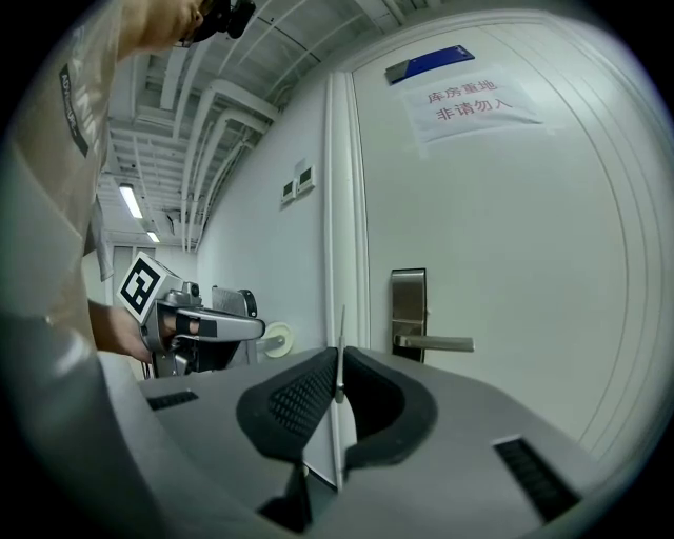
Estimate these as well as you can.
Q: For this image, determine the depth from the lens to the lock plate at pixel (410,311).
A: 292 mm
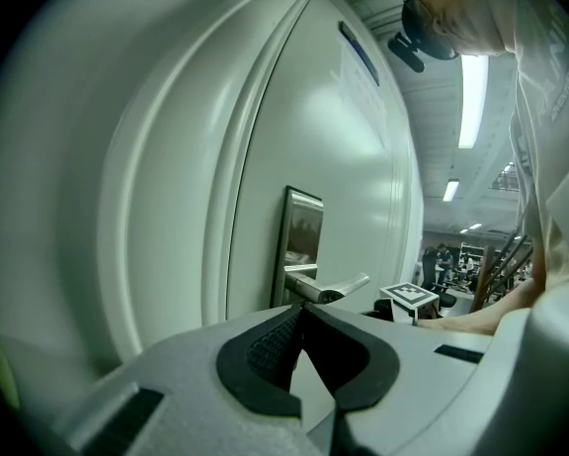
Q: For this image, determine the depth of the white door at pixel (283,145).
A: 174 mm
